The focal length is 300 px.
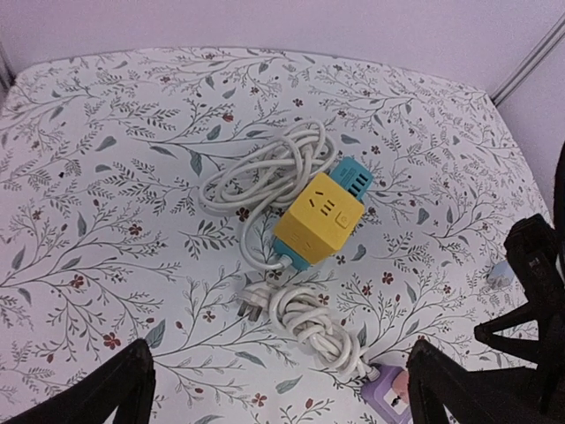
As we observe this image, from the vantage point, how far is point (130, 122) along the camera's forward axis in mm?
373

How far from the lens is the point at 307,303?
0.305 meters

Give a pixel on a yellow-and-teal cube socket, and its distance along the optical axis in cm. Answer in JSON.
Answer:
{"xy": [319, 212], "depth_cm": 27.2}

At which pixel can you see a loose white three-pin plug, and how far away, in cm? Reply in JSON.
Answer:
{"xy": [252, 302], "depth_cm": 28.9}

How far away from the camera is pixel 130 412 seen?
0.245 ft

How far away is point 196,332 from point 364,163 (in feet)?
1.053

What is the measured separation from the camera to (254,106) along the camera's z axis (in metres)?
0.431

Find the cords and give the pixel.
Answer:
(316, 334)

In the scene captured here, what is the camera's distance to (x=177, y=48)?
45.8 cm

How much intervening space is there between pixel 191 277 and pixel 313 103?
323 mm

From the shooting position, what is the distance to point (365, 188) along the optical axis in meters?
0.373

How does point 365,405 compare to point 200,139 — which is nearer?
point 365,405

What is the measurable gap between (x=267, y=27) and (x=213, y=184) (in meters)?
0.304

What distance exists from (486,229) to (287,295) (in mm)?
388

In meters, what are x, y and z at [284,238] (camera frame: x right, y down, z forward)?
(0.005, 0.031, 0.305)

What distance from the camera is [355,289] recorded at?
13.54 inches

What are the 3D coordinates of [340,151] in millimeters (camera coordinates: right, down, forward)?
(88, -82, 430)

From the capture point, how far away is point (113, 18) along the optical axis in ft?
1.208

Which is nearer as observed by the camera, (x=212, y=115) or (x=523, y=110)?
(x=212, y=115)
